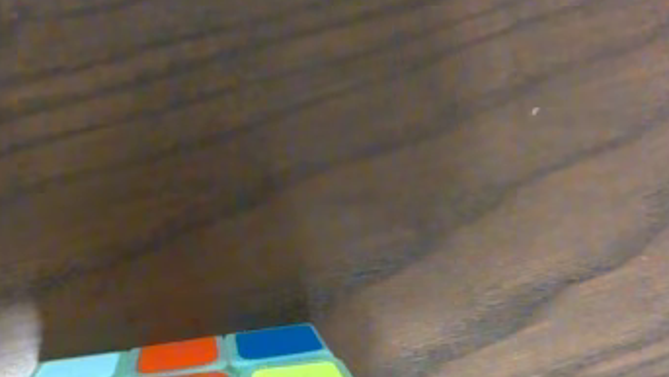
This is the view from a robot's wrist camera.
**Question:** How long would a straight line from the spot at [233, 237] to the spot at [568, 102] be?
A. 8 centimeters B. 40 centimeters C. 13 centimeters D. 23 centimeters
**Answer:** A

**Question:** depth from camera for the spot at [619, 313]
A. 15 centimeters B. 7 centimeters
**Answer:** A

**Question:** Between the spot at [2, 184] and the spot at [197, 356], how far is it?
A. 2 centimeters B. 1 centimeter C. 5 centimeters D. 3 centimeters
**Answer:** C

**Question:** If you measured straight from the spot at [619, 313] to the spot at [307, 79] with a ruler, what would you get?
A. 4 centimeters B. 9 centimeters C. 6 centimeters D. 13 centimeters
**Answer:** B

